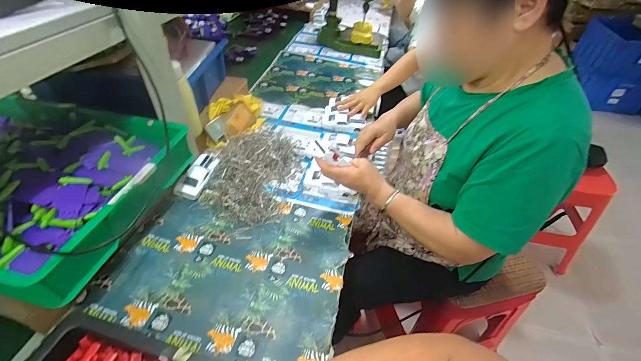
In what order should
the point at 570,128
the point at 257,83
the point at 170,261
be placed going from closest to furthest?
the point at 570,128, the point at 170,261, the point at 257,83

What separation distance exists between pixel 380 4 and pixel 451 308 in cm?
177.6

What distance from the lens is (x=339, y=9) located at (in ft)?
6.130

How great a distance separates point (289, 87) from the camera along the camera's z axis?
107.8 centimetres

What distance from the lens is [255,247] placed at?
0.583 metres

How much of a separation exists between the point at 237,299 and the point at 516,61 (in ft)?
1.923

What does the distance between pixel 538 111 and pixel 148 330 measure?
665 millimetres

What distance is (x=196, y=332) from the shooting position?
466mm

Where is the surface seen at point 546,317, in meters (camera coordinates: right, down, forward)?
(0.993, 0.601, 1.301)

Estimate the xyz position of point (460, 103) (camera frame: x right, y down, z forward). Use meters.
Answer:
(0.257, -0.142, 0.544)

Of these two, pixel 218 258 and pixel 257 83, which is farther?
pixel 257 83

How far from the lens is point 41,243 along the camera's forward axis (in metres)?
0.435

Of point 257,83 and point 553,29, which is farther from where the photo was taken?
point 257,83

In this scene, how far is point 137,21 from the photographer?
490 millimetres

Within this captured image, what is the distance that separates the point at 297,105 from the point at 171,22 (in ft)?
1.341

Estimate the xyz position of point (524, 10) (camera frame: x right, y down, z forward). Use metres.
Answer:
(0.278, -0.232, 0.403)

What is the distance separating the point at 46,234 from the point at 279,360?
0.400m

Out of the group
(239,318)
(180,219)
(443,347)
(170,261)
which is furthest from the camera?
(180,219)

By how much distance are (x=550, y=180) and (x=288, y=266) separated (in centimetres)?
44.9

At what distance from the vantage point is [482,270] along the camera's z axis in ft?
2.112

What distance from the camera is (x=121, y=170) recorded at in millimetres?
569

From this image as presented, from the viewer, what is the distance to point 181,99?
626mm

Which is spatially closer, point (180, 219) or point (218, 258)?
point (218, 258)
